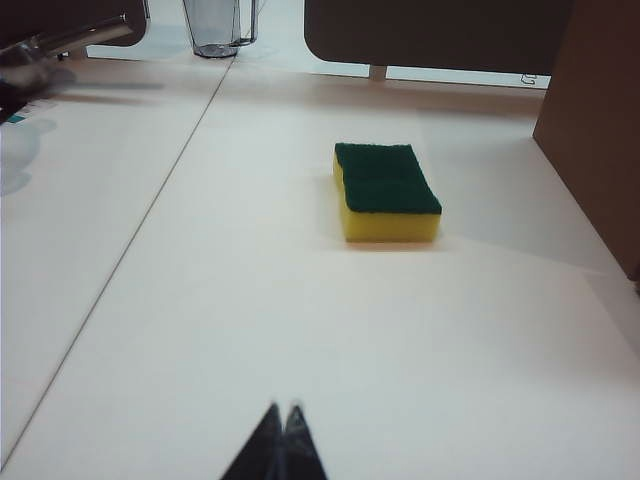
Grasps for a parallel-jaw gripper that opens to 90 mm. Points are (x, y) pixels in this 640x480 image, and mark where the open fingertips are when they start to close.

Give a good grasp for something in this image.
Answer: [[331, 204], [444, 230]]

